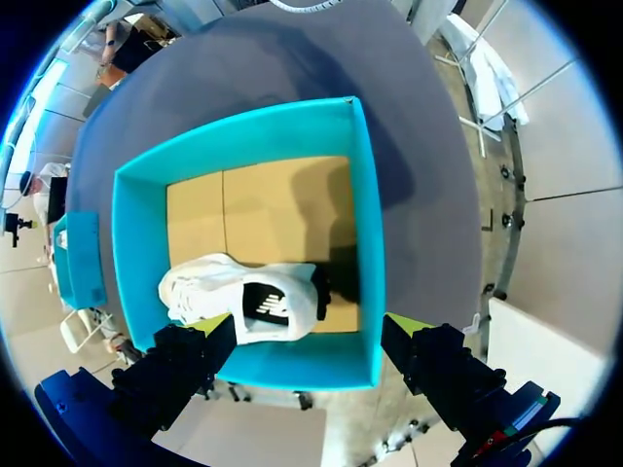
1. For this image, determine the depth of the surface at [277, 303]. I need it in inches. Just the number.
11
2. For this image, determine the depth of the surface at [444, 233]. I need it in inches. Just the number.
11
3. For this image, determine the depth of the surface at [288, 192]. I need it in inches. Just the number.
12
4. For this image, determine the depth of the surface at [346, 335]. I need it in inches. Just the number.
12
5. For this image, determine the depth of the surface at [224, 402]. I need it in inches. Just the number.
42
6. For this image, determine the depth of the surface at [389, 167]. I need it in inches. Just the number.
12
